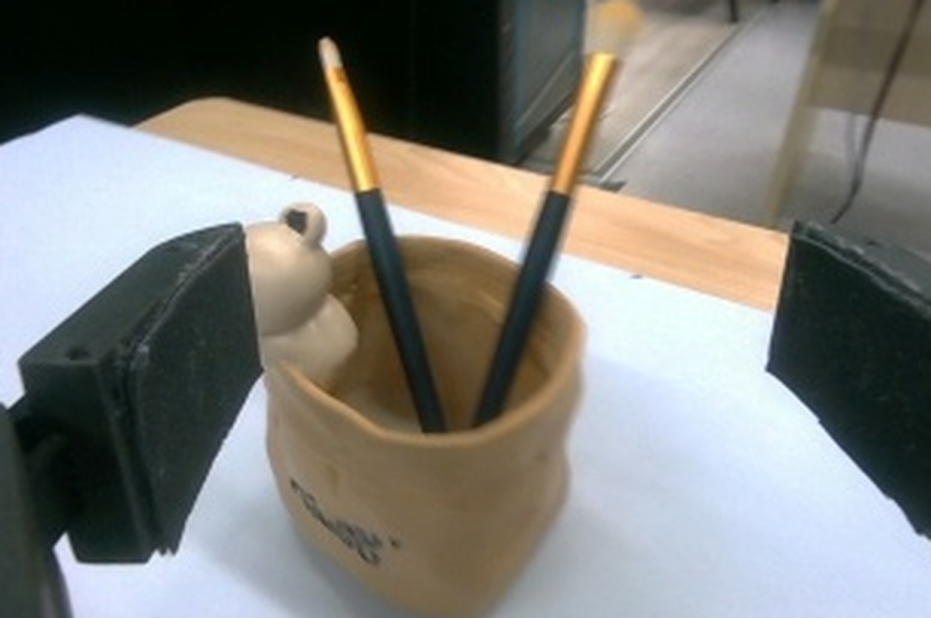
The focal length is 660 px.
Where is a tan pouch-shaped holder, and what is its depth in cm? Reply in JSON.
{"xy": [435, 507], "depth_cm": 14.0}
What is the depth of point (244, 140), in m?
0.463
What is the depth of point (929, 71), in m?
1.182
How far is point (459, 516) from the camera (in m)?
0.143
